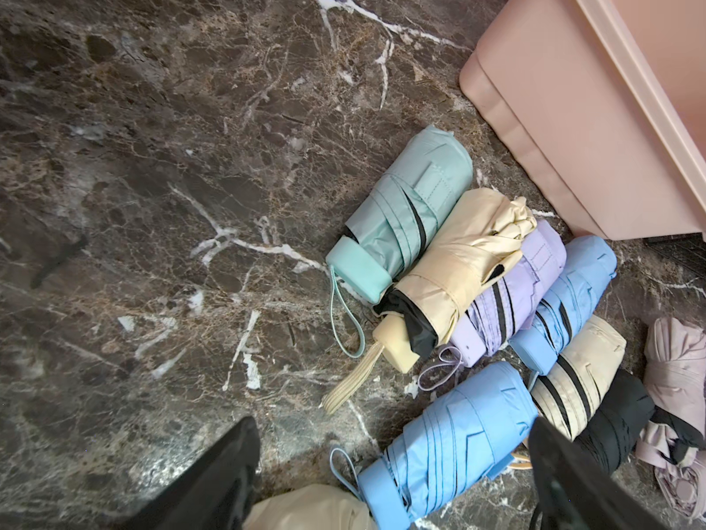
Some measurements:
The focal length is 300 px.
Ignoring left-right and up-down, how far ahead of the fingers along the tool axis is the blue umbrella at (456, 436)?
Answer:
~94 mm.
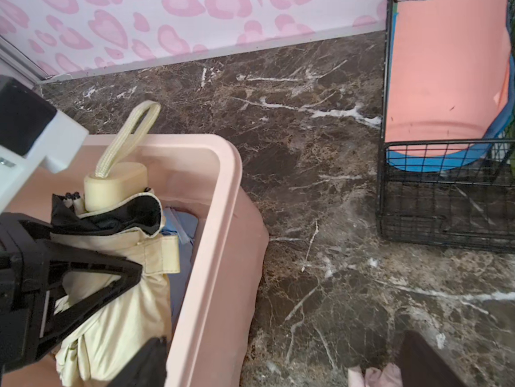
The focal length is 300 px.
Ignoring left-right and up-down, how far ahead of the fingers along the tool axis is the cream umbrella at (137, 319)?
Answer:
~100 mm.
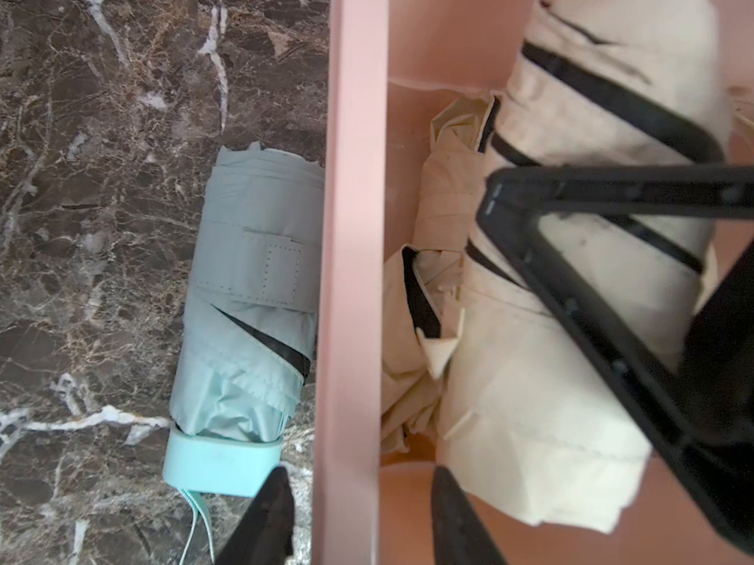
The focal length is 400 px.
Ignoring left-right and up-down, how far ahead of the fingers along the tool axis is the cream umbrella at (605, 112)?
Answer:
~34 mm.
